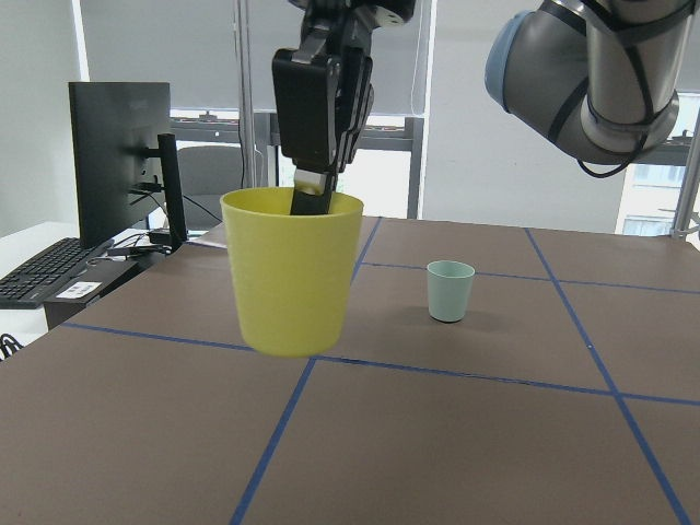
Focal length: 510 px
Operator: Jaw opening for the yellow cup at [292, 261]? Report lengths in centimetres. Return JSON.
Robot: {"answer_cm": 6.5}
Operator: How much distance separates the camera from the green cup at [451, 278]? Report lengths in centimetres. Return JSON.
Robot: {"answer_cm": 79.9}
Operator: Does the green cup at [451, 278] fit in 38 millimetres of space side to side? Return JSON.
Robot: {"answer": false}
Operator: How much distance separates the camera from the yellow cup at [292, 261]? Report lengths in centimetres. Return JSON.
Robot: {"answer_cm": 26.1}
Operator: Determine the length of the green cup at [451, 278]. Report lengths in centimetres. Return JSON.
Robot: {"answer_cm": 10.6}
